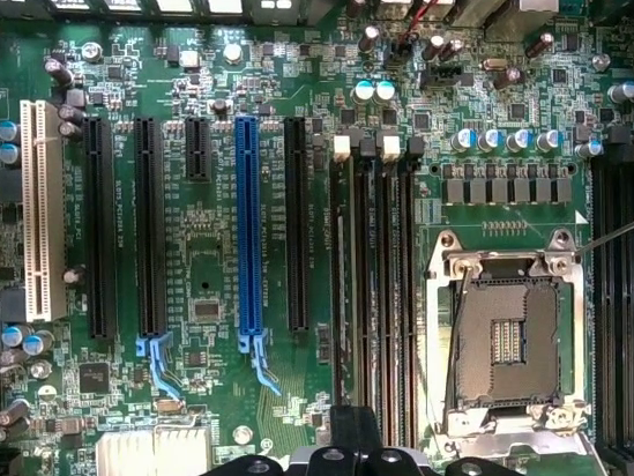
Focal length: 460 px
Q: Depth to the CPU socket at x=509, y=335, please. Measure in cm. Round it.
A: 21 centimetres.
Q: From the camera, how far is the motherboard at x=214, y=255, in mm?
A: 196 millimetres.
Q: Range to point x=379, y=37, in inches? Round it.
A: 8 inches.
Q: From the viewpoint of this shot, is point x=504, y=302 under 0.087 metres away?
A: No.
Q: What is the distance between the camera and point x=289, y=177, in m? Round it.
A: 0.19 metres.
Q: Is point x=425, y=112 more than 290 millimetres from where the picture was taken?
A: No.
